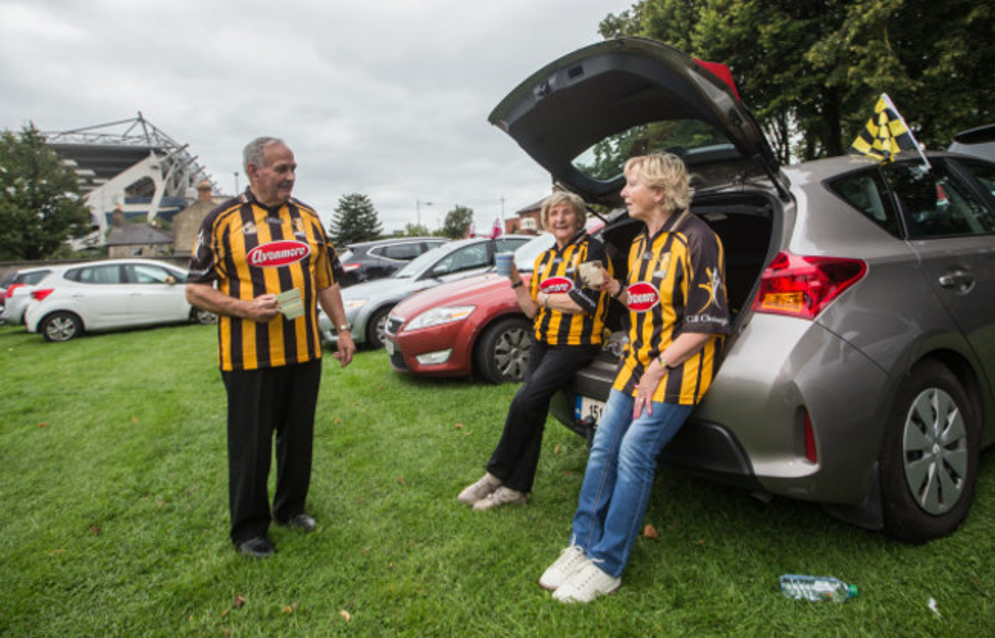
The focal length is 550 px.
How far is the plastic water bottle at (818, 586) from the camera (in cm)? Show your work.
Opposite edges: (779, 586), (858, 592)
Real span ~ 28.4 cm
Apparent span = sqrt((858 - 779)**2 + (592 - 586)**2) = 79 px
Depth = focal length * real span / apparent span = 550 * 28.4 / 79 = 197.7 cm
